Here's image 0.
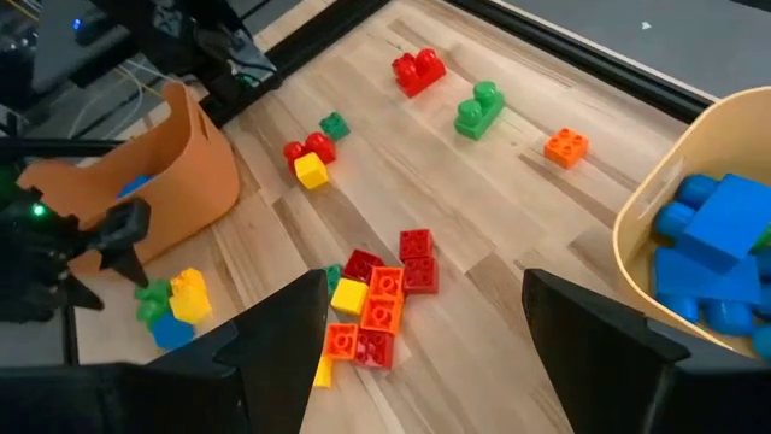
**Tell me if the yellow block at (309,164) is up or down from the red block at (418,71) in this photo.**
Down.

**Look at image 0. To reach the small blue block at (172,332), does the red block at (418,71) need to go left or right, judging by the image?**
Left.

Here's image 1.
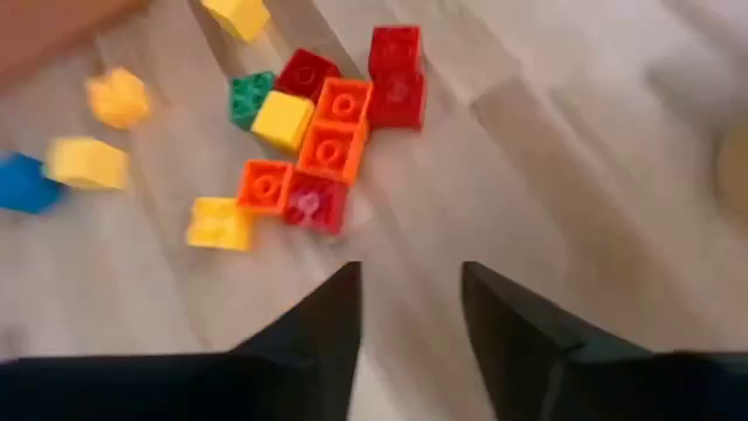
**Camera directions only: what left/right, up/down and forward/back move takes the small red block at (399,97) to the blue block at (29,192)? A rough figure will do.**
Left by 11 in, then down by 2 in, then forward by 2 in.

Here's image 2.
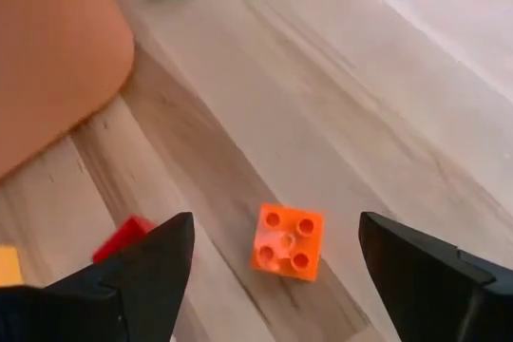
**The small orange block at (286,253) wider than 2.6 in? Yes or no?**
No.

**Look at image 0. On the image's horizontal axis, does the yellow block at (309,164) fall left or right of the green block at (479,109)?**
Left.

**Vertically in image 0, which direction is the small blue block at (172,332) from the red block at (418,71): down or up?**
Down.

